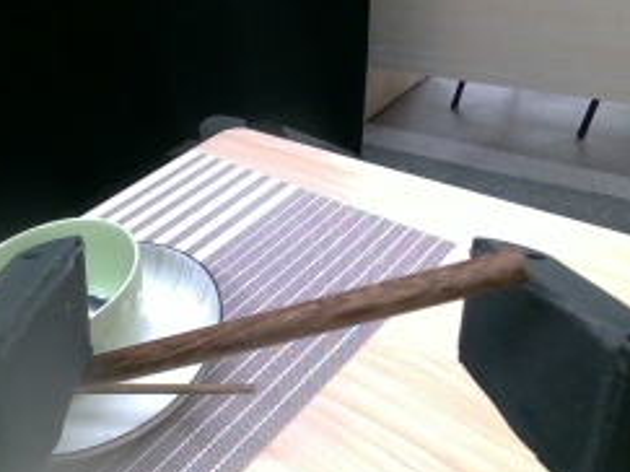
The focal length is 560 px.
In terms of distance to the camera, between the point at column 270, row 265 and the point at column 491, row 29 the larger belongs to the point at column 491, row 29.
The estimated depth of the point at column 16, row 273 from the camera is 0.07 m.
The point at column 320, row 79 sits 1.50 m from the camera.
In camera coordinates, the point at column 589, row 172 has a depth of 1.65 m.
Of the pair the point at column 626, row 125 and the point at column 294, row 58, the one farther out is the point at column 626, row 125.
